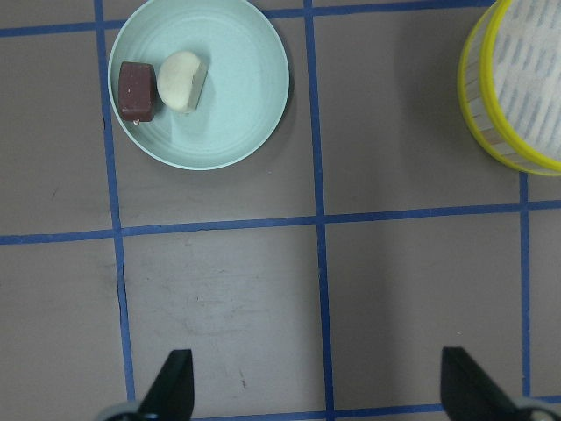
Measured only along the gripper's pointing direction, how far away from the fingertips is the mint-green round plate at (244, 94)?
Approx. 0.325 m.

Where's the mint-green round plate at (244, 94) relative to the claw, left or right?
I'd say left.

